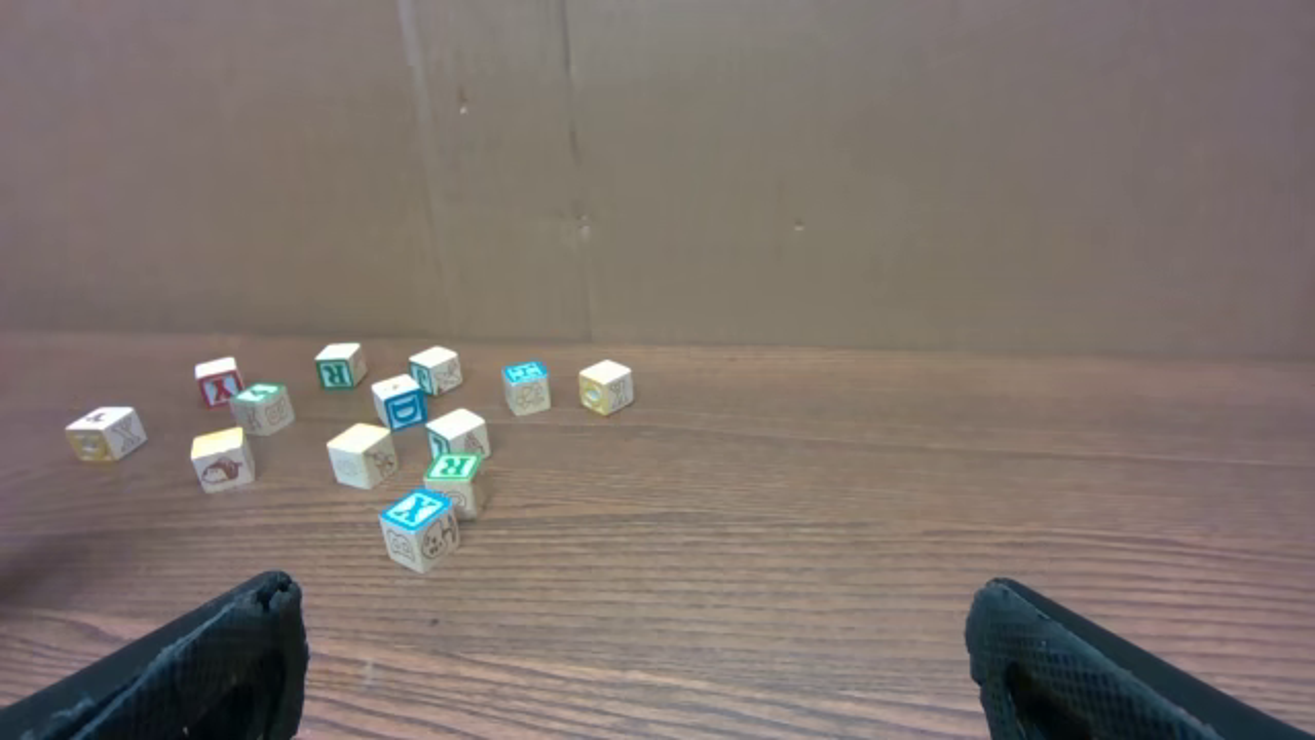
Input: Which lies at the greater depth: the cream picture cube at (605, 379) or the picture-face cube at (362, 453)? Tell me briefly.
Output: The cream picture cube is more distant.
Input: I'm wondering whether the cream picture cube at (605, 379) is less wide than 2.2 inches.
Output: Yes.
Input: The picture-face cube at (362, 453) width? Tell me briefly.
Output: 1.5 inches
